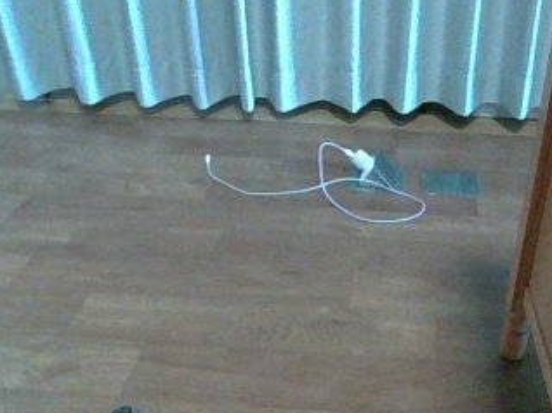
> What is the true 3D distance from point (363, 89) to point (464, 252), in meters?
0.696 m
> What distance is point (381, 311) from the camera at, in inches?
41.4 in
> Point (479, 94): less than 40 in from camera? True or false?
False
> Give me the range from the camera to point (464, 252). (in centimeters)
120.7 cm
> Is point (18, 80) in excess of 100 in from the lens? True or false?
False
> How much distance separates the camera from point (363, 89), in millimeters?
1784 mm
